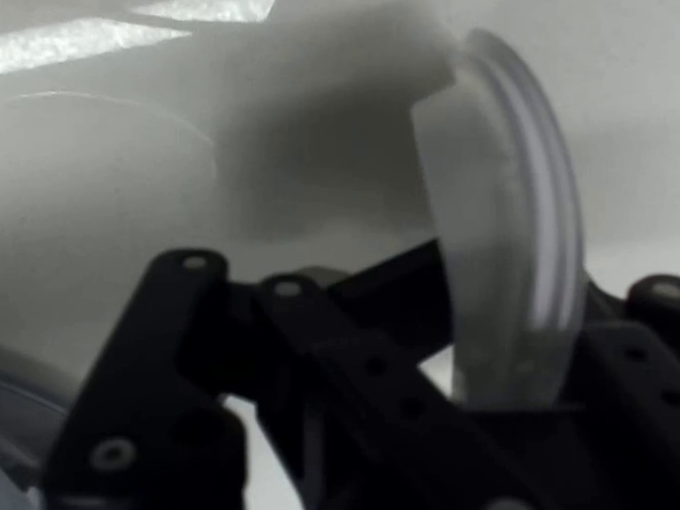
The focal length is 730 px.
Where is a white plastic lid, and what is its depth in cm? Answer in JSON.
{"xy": [529, 320], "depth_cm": 11.8}
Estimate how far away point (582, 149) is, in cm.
17.1
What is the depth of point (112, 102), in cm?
16.4
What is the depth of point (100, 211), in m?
0.174
